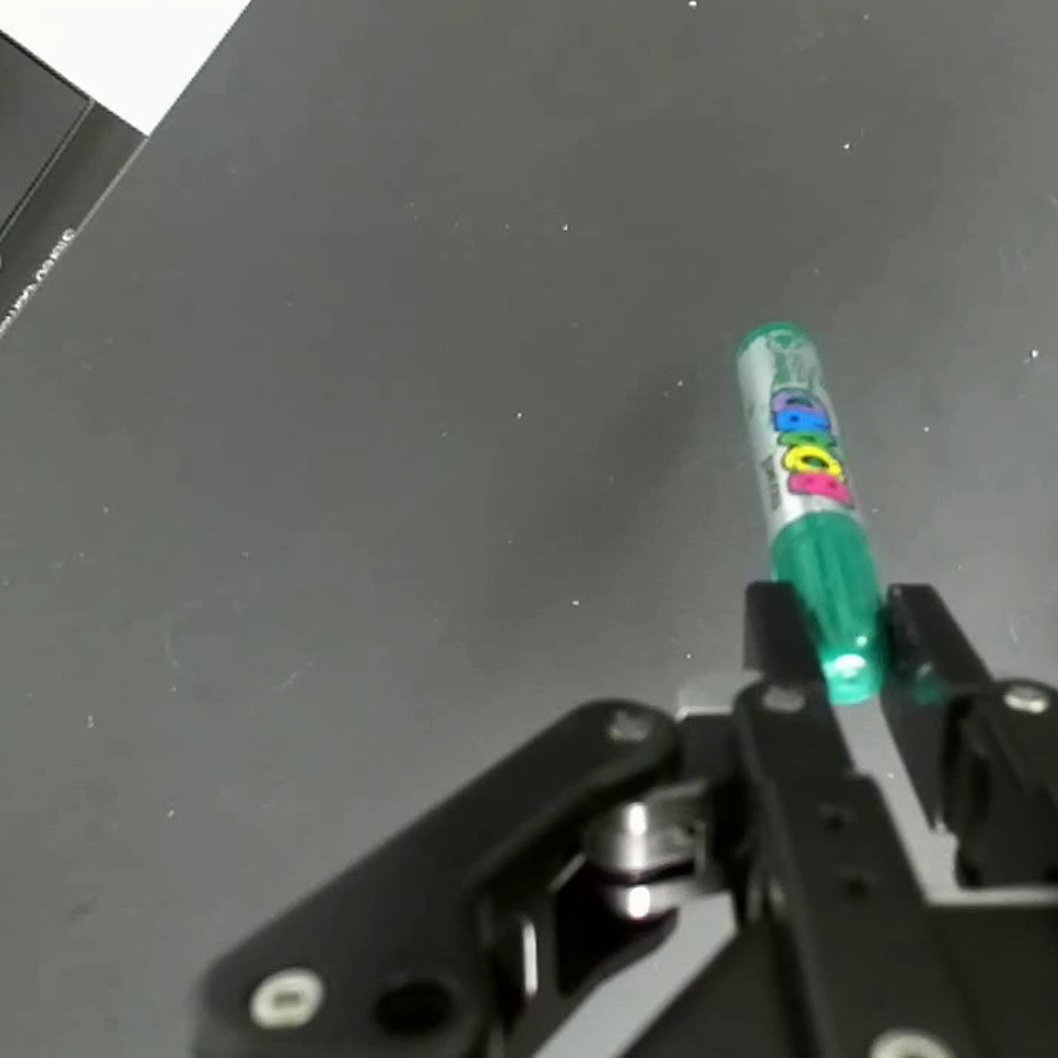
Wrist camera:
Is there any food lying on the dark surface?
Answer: No, none visible.
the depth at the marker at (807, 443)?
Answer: 200 millimeters.
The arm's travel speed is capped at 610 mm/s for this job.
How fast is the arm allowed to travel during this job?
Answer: The arm may travel at up to 610 mm/s.
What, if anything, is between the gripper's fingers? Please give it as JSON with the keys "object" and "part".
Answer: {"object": "marker", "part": "green cap"}
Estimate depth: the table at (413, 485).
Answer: 367 millimeters.
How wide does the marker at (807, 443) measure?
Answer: 16 millimeters.
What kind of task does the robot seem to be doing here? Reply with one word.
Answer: Grasping
